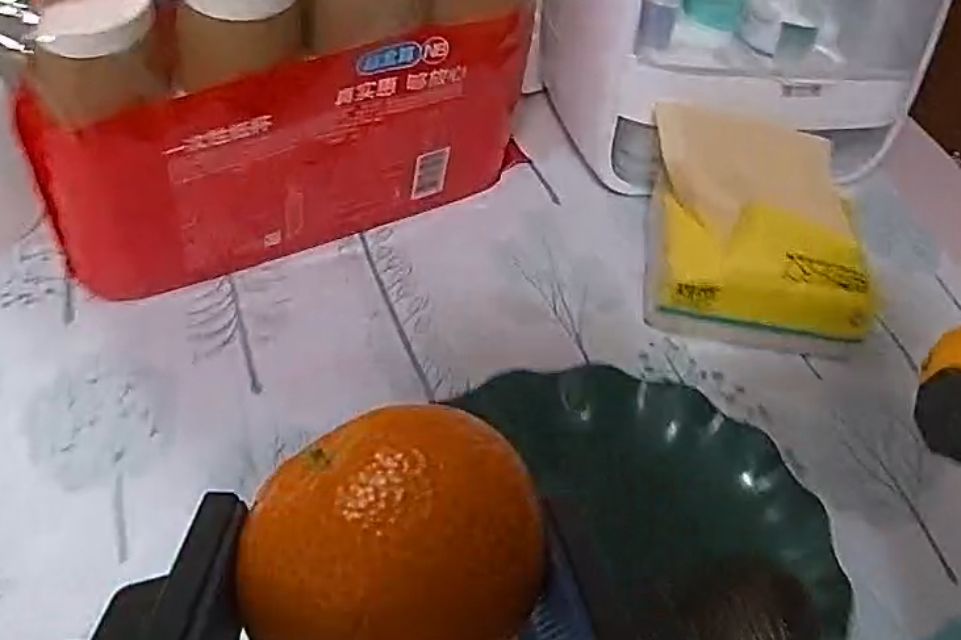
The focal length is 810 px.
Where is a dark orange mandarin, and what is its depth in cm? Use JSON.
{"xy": [389, 556], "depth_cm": 9.6}
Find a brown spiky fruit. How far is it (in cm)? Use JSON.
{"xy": [751, 613], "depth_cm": 27.9}
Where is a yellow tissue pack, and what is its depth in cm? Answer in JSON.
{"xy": [757, 239], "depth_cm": 40.7}
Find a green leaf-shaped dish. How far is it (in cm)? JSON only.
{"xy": [694, 471], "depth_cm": 37.3}
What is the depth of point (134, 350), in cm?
43.8
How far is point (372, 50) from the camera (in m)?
0.381
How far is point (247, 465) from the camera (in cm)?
39.2
